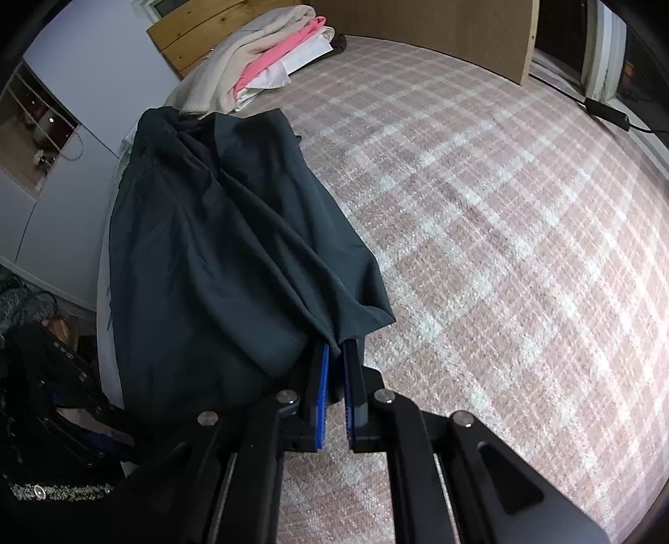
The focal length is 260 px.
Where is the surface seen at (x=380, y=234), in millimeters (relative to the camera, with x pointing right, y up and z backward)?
(30, 30, -167)

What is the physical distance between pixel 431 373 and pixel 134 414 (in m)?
0.216

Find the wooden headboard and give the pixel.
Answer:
(439,37)

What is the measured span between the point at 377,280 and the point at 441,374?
0.065 metres

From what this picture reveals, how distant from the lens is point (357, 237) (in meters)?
0.158

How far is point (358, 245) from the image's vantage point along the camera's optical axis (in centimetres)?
15.5

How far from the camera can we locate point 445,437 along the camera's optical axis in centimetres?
6.4

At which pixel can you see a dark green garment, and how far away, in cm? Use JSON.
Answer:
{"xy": [218, 250], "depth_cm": 16.6}

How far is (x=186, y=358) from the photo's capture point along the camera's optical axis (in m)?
0.155

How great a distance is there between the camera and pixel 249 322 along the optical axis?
14.3 cm

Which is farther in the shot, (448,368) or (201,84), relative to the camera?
(201,84)

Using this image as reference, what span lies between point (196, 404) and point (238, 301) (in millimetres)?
82

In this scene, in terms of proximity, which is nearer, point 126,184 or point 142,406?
point 142,406

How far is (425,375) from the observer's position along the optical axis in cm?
12.8

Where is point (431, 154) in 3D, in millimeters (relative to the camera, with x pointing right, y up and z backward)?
(78, 101, -181)

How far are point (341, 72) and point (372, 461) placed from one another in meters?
0.412

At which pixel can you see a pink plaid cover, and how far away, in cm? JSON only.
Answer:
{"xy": [501, 250], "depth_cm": 13.9}

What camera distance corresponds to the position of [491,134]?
0.175 m

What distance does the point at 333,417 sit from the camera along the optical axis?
129 millimetres

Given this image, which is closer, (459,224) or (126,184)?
(459,224)
